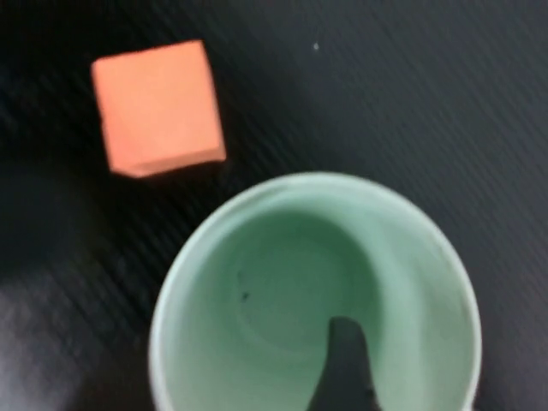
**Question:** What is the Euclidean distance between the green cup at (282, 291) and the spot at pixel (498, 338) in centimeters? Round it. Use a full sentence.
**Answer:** Going straight from the green cup at (282, 291) to the spot at pixel (498, 338) covers 10 cm.

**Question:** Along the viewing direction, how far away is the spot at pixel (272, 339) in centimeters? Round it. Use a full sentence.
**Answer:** The spot at pixel (272, 339) lies at roughly 20 cm from the camera.

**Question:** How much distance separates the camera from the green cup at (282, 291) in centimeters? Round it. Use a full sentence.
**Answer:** In camera coordinates, the green cup at (282, 291) has a depth of 20 cm.

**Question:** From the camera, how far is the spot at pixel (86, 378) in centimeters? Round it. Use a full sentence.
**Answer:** In this image, the depth of the spot at pixel (86, 378) is roughly 21 cm.

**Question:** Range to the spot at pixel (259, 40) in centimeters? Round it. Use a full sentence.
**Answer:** Relative to the camera, the spot at pixel (259, 40) sits at a depth of 21 cm.

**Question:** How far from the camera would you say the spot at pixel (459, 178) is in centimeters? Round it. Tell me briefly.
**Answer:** The depth of the spot at pixel (459, 178) is 22 cm.

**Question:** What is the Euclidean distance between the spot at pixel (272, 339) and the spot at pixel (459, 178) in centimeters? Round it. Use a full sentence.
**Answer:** The direct distance between the spot at pixel (272, 339) and the spot at pixel (459, 178) works out to 11 cm.

